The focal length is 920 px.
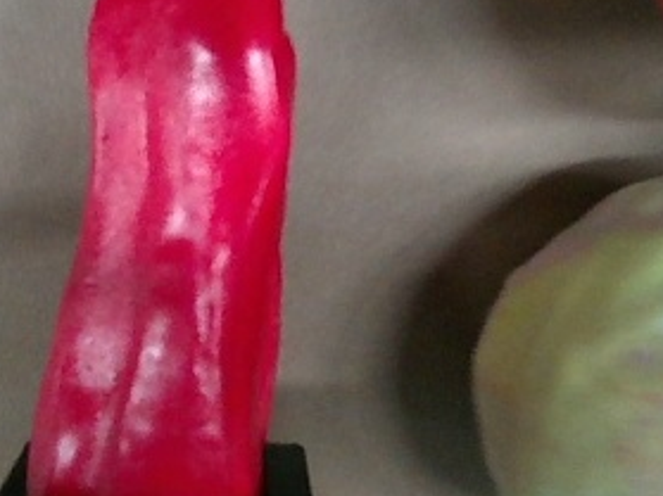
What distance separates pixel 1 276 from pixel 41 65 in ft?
0.125

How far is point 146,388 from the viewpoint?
0.117 m

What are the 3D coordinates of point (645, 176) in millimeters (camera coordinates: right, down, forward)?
(53, -12, 164)

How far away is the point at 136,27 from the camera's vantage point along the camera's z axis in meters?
0.108

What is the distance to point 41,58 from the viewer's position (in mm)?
140

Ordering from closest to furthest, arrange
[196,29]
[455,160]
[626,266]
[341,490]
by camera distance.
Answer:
[196,29] < [626,266] < [455,160] < [341,490]

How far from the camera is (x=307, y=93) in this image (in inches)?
5.85

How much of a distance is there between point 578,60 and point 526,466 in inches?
2.55

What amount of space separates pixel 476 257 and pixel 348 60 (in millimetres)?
42

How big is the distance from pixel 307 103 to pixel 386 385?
0.055m

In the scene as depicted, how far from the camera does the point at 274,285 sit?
0.128 meters

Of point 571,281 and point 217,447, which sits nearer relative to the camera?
point 217,447

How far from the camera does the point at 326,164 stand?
0.504ft

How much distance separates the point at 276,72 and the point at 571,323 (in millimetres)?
57

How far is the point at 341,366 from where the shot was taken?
0.553 feet

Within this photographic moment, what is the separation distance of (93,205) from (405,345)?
0.072 meters

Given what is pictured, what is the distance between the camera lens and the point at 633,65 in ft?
0.511

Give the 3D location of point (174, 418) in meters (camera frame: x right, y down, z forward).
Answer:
(-0.020, 0.022, 0.118)

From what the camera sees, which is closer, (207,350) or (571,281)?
(207,350)

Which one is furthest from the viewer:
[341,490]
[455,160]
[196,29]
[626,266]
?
[341,490]

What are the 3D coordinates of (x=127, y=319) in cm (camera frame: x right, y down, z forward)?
(-2.6, 0.9, 11.6)

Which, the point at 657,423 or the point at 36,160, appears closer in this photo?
the point at 657,423

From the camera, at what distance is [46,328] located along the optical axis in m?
0.159
